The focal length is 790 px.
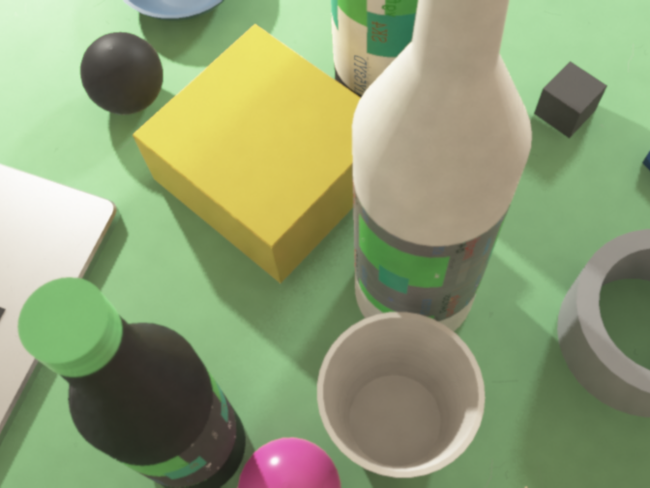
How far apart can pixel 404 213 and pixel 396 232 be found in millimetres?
23

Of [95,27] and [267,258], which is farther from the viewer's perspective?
[95,27]

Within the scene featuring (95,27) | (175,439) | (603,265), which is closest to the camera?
(175,439)

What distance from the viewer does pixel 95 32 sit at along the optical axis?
601mm

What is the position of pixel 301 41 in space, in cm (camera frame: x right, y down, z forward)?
(-1.8, -15.2, 59.0)

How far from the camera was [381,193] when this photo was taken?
0.33 m

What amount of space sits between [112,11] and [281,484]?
39.3cm

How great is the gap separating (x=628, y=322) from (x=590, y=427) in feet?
0.23

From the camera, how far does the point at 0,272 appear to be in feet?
1.67

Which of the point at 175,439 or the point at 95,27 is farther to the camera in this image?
the point at 95,27

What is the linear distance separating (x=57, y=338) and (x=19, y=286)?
270 millimetres

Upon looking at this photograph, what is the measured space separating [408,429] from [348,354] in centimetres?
7.0

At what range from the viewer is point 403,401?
0.47 metres

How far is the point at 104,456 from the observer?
1.541ft

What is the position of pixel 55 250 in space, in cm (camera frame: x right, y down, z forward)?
(-17.6, 0.4, 51.4)

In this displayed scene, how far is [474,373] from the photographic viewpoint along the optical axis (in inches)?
15.98

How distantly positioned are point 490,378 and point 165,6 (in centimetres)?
36.7

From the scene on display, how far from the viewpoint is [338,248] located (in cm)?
51.9

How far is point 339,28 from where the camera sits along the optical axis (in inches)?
18.84

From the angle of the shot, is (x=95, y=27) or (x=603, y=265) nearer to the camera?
(x=603, y=265)

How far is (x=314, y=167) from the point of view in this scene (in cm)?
47.8

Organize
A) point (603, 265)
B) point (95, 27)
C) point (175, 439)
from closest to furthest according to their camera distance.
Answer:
point (175, 439), point (603, 265), point (95, 27)

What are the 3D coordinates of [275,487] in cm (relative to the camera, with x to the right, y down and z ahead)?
(-2.6, 12.5, 40.4)
